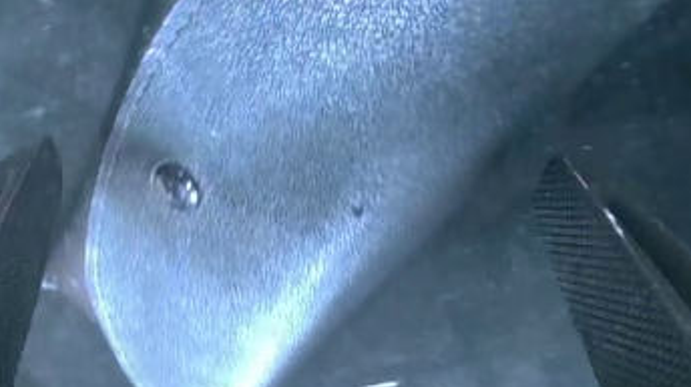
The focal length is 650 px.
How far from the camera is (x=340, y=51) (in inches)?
4.84

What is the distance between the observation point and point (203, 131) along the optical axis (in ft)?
0.42

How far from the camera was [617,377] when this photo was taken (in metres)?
0.10

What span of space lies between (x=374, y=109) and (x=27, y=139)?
83 mm

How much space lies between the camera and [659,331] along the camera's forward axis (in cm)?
9.3

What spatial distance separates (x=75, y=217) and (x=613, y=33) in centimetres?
13.0

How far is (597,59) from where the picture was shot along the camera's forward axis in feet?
0.45

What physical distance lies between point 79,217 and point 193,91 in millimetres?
62

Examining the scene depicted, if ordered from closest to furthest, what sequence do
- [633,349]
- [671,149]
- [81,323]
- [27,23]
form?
[633,349]
[27,23]
[671,149]
[81,323]

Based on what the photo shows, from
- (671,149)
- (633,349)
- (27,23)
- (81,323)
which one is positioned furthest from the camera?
(81,323)

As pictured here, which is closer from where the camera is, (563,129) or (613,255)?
(613,255)

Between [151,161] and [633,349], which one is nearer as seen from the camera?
[633,349]

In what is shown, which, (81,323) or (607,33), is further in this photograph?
(81,323)

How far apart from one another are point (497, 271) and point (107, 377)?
0.14 metres

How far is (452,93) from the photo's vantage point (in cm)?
13.6

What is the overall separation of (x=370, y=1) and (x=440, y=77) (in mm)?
23

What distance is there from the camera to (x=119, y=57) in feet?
0.44

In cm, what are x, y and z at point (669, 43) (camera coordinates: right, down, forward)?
(6.0, -2.8, 13.3)

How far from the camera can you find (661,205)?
0.16 metres

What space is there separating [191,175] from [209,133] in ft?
0.04

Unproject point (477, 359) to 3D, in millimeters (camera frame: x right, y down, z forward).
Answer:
(39, 50, 203)

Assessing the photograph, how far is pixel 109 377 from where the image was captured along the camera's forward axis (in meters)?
0.22

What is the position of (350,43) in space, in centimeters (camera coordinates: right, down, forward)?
(0.0, -2.8, 12.3)
